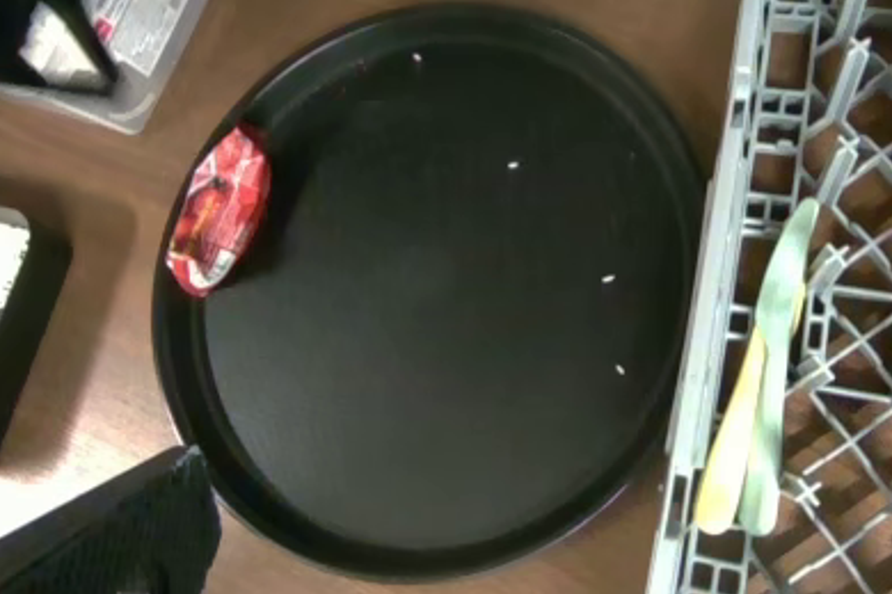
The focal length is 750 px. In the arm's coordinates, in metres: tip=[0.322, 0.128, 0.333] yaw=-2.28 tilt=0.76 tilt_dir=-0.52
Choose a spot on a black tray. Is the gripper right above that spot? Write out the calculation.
Black tray: at (419, 368)
Going straight down, the gripper lands at: (661, 466)
Offset right in the picture ≈ -0.150 m
Offset up in the picture ≈ 0.055 m
Picture right, in the arm's axes = (cos(yaw), sin(yaw)) = (cos(-2.28), sin(-2.28)) = (-0.651, -0.759)
Picture up, in the arm's axes = (-sin(yaw), cos(yaw)) = (0.759, -0.651)
Move = offset right × picture right + offset up × picture up = -0.150 × (-0.651, -0.759) + 0.055 × (0.759, -0.651) = (0.139, 0.078) m
Goal = tip + move = (0.322, 0.128) + (0.139, 0.078) = (0.461, 0.206) m
Distance to move = √(0.139² + 0.078²) = 0.159 m
Lined up (within 0.02 m)? 0.159 ≥ 0.02, so no
